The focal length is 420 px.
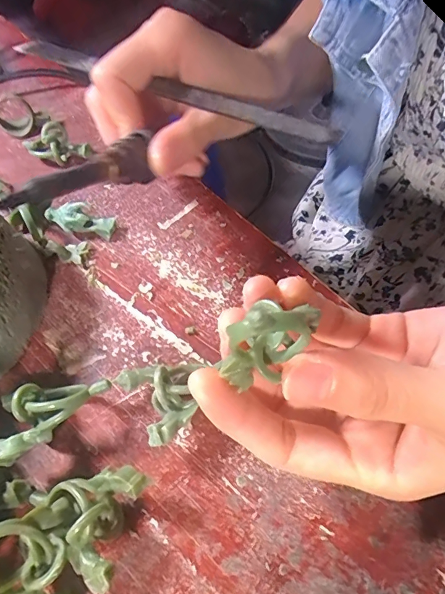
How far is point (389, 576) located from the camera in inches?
5.75

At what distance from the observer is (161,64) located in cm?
20.0

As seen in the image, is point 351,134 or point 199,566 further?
point 351,134

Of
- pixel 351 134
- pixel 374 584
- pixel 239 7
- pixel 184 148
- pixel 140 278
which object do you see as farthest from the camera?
pixel 239 7

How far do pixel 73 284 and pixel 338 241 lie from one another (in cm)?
26.7

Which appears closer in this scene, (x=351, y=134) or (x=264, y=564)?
(x=264, y=564)

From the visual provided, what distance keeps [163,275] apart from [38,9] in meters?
1.876

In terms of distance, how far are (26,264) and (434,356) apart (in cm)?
18.1

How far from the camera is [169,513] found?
0.522 feet

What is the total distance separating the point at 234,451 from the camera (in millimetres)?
170

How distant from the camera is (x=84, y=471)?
168 mm

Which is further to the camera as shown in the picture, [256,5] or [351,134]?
[256,5]

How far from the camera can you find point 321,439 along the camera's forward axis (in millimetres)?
141

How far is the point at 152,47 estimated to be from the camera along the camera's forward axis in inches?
7.68

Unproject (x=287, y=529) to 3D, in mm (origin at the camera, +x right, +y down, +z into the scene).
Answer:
(24, 87, 155)

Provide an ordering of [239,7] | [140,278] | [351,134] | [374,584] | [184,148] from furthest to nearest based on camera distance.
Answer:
[239,7] → [351,134] → [140,278] → [184,148] → [374,584]

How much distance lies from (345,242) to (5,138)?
29.5 centimetres

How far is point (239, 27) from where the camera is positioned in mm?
1618

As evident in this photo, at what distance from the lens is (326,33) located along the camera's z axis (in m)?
0.272

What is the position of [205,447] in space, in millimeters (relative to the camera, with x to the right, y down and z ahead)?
(-7, 62, 172)

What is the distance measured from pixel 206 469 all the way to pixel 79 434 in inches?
2.20

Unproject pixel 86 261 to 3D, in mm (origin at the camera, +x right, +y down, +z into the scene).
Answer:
(-74, -19, 224)

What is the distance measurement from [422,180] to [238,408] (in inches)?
10.25
